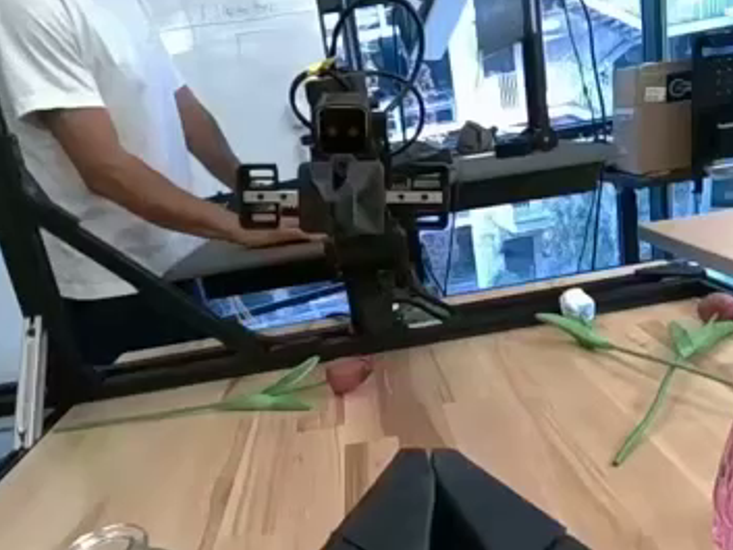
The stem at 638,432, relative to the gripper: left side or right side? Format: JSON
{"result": "right"}
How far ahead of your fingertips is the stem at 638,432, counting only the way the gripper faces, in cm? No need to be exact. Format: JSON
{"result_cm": 35}
